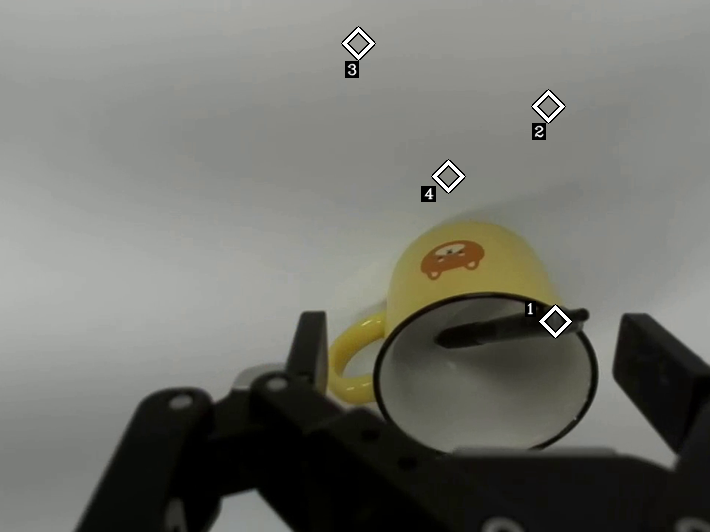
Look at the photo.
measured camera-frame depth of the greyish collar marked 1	0.197 m
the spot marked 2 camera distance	0.256 m
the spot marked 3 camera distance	0.249 m
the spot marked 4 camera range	0.277 m
